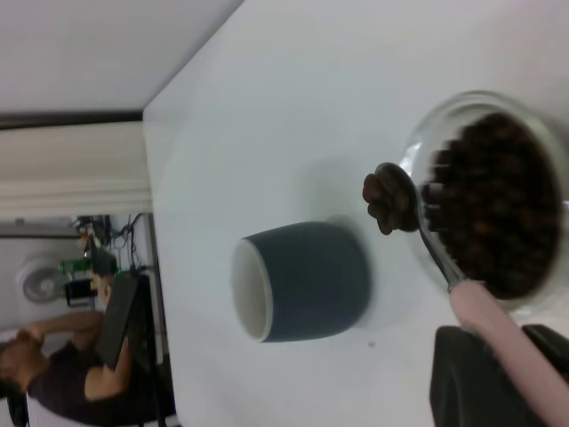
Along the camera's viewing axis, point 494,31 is 11 inches out.
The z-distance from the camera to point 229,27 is 24 inches.
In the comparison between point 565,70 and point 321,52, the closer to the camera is point 565,70.
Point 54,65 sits 29 inches from the camera.
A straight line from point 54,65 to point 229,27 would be 11 inches long.
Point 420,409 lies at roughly 15 inches from the camera.
